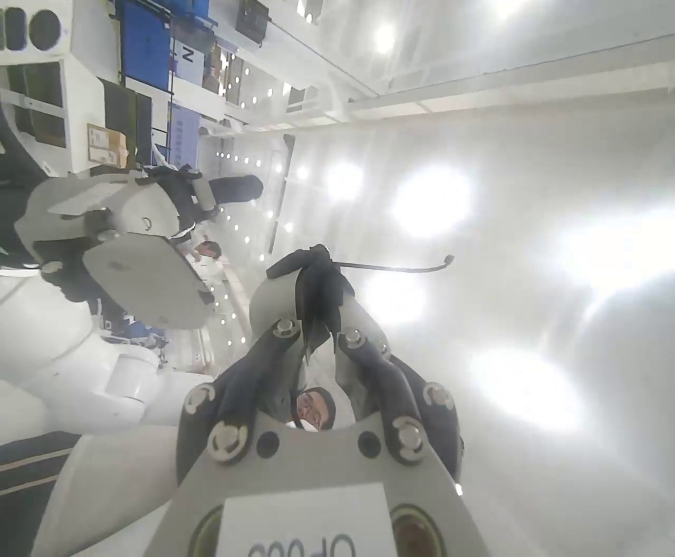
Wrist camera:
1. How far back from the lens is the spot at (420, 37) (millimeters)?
4290 millimeters.
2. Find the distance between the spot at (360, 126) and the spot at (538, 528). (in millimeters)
7877 millimeters.
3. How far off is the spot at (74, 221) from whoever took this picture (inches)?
4.6 inches.
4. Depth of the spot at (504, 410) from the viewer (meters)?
3.888 meters.
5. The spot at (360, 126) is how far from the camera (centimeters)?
565.3 centimeters.
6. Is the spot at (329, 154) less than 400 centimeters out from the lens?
No.
